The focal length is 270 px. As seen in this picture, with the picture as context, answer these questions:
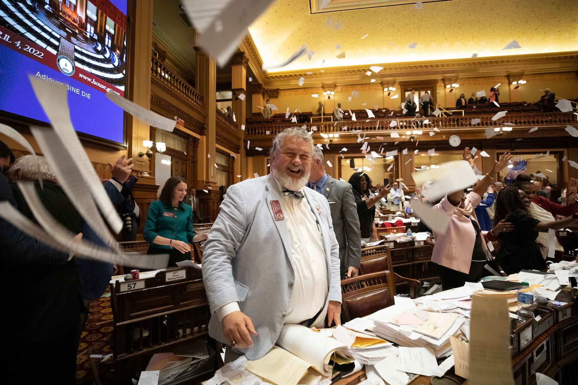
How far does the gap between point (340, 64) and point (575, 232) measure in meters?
11.2

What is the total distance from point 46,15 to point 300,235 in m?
1.10

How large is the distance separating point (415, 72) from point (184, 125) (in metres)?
10.9

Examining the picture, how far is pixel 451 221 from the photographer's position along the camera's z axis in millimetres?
2111

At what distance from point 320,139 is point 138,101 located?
9456 millimetres

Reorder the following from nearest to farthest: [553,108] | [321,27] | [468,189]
[468,189] → [321,27] → [553,108]

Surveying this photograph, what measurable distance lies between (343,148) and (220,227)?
11.4 metres

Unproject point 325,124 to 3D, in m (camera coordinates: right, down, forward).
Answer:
(1.58, -2.95, 11.89)

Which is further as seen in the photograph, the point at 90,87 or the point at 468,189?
the point at 468,189

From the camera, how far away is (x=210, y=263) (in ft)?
3.65

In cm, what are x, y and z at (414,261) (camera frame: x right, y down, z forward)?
(145, 80, 317)

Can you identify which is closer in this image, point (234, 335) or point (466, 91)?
point (234, 335)

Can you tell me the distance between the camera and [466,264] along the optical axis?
6.85 feet

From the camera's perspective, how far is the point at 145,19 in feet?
12.1

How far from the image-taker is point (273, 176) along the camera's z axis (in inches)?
54.7

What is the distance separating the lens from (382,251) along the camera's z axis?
2271 millimetres

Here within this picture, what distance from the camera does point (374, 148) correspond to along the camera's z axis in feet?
39.3

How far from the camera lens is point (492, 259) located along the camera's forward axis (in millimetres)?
3129

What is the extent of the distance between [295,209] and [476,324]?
103cm

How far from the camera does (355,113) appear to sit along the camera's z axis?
12344mm

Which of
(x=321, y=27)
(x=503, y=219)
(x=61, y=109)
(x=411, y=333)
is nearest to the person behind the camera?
(x=61, y=109)

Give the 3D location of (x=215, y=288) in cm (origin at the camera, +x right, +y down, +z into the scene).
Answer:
(-28, 37, 106)

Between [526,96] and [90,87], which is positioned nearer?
[90,87]
